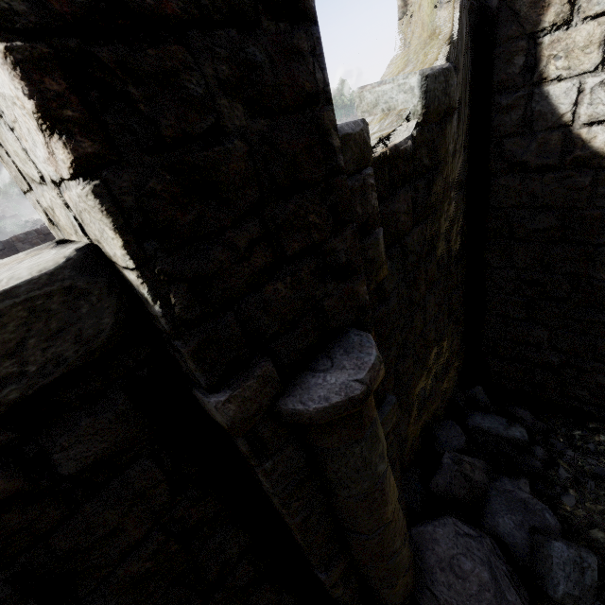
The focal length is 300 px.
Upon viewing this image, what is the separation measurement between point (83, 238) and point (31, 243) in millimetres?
19463

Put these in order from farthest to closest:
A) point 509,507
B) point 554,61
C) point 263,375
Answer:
point 509,507, point 554,61, point 263,375

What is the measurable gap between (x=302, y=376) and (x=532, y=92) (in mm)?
4225

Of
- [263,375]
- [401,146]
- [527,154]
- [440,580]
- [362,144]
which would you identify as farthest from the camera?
[527,154]

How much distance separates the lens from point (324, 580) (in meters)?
2.62

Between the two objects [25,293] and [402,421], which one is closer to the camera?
[25,293]

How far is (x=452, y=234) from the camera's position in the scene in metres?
4.05

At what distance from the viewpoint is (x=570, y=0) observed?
296 centimetres

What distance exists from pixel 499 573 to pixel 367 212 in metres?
4.40

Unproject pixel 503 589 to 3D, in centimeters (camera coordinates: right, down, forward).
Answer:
(225, 322, 339)

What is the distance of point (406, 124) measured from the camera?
2951 mm

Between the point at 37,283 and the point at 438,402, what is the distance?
212 inches

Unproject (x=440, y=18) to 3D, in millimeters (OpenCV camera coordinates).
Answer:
(1433, -2960, 3152)

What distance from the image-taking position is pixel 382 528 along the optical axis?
2.62 metres

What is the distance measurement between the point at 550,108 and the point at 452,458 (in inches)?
179

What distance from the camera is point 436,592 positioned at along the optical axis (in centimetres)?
346

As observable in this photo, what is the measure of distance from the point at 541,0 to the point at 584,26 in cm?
51

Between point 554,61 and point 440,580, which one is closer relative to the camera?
point 554,61

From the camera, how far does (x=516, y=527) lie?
3902 millimetres

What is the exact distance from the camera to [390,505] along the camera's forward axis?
256cm

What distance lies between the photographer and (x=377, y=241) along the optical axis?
2439 millimetres

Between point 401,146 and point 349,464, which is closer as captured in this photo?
point 349,464

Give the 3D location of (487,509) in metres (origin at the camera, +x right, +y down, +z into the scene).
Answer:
(2.54, 2.84, 4.15)
